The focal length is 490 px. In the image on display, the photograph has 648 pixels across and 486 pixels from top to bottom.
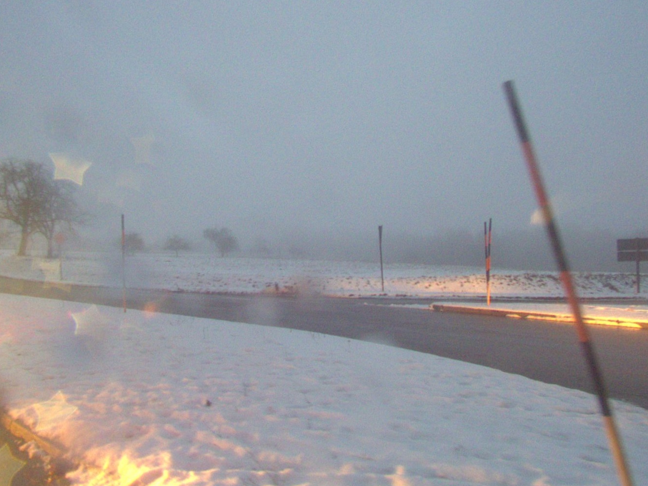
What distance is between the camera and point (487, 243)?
44.4ft

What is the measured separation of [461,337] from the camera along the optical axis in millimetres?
9063

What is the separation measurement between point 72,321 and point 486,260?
10.4m

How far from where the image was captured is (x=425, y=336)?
9.14 meters

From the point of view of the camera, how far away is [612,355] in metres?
7.46

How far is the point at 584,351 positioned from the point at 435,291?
1517 centimetres

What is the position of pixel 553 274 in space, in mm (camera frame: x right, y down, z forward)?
(14234, 1911, 31257)

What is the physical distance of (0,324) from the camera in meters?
9.05

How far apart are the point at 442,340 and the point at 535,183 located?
6.50 meters

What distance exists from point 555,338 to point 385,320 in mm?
3457

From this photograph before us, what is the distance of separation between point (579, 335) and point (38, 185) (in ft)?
146

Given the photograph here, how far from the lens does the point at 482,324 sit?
35.1 ft

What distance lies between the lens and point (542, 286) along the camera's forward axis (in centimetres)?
2583

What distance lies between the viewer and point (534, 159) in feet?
8.08

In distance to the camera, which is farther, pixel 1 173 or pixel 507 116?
pixel 1 173

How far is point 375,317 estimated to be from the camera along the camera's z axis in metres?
11.7

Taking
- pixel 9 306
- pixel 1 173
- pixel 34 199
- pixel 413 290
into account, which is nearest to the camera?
pixel 9 306

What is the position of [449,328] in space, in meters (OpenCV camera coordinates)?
(2.54, 1.69, 10.03)

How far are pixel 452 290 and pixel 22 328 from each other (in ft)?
61.3

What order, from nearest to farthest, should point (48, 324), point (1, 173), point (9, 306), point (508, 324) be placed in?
point (48, 324) < point (508, 324) < point (9, 306) < point (1, 173)

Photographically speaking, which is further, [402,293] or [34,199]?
[34,199]

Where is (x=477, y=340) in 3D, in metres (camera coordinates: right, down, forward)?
(2.73, 1.70, 8.84)
